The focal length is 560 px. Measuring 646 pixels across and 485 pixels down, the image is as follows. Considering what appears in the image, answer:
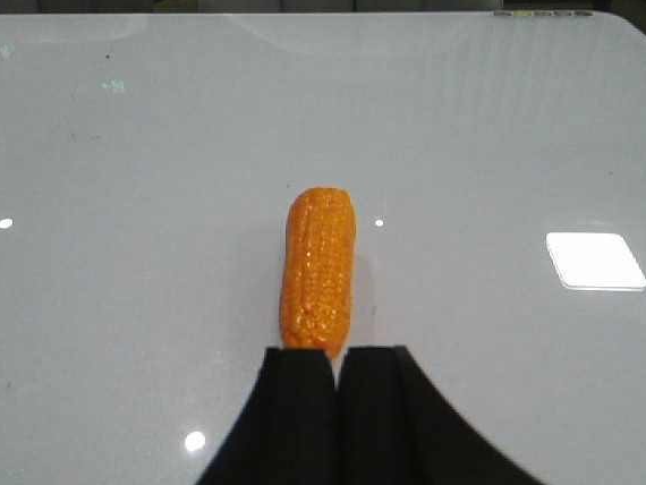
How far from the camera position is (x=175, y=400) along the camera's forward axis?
0.286 metres

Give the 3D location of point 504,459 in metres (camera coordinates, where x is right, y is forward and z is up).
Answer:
(0.026, 0.081, -0.031)

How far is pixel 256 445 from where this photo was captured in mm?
85

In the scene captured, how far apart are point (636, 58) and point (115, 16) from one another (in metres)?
0.695

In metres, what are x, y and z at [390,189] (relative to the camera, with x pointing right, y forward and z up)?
(0.053, 0.437, 0.041)

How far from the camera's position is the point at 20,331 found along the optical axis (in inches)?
12.75

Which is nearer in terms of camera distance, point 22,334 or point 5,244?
point 22,334

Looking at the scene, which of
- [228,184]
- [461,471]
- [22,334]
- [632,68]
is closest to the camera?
[461,471]

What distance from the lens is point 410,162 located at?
471 mm

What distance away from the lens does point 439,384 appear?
0.955ft

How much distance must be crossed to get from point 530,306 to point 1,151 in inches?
17.72

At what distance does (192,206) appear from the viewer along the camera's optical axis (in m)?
0.422

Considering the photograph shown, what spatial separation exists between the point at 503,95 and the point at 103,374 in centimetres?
46.8

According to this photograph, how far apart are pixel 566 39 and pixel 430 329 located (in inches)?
22.23

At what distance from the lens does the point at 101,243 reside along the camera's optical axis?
38.8 cm

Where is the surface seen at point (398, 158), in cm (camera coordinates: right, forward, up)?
(6.5, 47.8, 7.3)

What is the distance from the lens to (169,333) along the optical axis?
321 millimetres

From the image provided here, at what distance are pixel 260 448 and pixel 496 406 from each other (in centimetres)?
22.5

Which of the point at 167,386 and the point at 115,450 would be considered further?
the point at 167,386

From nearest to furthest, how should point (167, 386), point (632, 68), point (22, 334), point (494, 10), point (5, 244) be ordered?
point (167, 386) → point (22, 334) → point (5, 244) → point (632, 68) → point (494, 10)

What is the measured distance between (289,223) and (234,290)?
0.054m

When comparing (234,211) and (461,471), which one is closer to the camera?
(461,471)

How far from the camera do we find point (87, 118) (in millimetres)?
543
